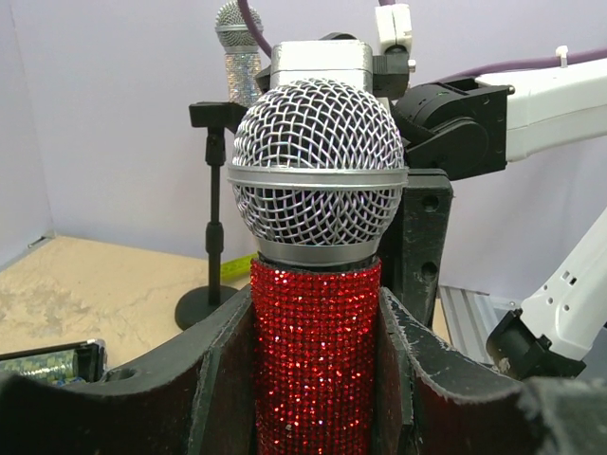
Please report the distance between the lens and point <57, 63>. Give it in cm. 68.4
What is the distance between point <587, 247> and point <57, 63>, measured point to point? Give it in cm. 78.9
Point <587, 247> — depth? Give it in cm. 37.0
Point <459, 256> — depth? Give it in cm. 70.9
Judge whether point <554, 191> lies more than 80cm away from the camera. no
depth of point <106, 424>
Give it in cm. 4.7
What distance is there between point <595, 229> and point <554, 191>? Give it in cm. 29.1
